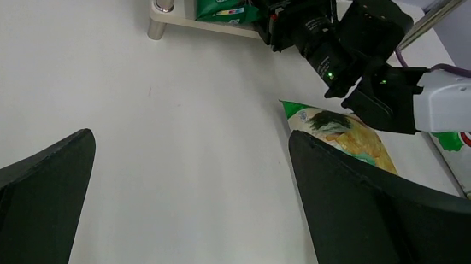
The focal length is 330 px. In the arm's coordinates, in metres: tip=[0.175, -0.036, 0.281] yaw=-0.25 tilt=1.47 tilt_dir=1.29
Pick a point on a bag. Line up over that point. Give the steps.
Bag: pixel (343, 132)
Going straight down, the gripper lands at: (118, 246)
Offset right in the image ≈ 0.276 m
Offset up in the image ≈ 0.152 m
Image right, in the arm's axes = (cos(yaw), sin(yaw)) = (cos(-0.25), sin(-0.25)) = (0.969, -0.247)
Image up, in the arm's axes = (-sin(yaw), cos(yaw)) = (0.247, 0.969)
Move = offset right × image right + offset up × image up = 0.276 × (0.969, -0.247) + 0.152 × (0.247, 0.969) = (0.305, 0.079) m
Target = tip + move = (0.175, -0.036) + (0.305, 0.079) = (0.480, 0.043) m
Length of the move = √(0.305² + 0.079²) = 0.315 m
Already lined up (within 0.02 m)? 0.315 ≥ 0.02, so no
